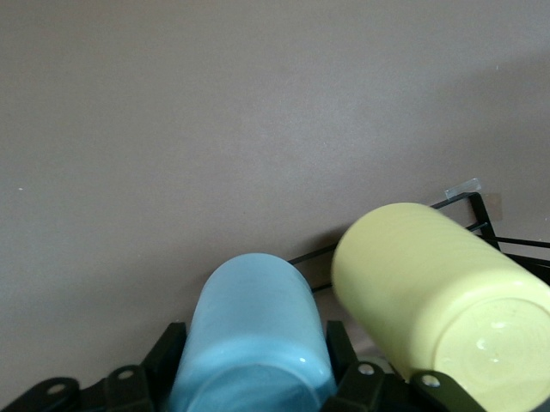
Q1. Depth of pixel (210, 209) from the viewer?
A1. 10.3 in

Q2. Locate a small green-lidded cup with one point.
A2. small green-lidded cup not found

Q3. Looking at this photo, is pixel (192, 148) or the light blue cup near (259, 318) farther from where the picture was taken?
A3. pixel (192, 148)

